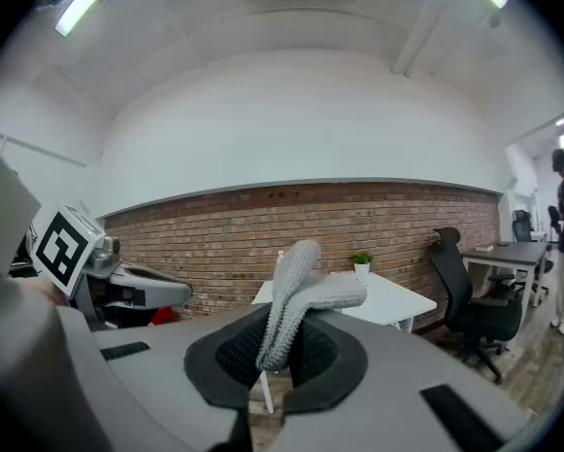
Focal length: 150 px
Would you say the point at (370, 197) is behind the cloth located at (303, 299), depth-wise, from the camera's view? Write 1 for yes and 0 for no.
1

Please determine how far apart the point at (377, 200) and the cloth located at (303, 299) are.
approximately 122.0cm

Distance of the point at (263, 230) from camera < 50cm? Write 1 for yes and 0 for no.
0

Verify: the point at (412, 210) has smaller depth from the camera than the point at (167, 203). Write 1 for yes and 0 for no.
1

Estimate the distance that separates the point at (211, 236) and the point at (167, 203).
approximately 59.8cm

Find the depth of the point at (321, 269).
approximately 101.8cm

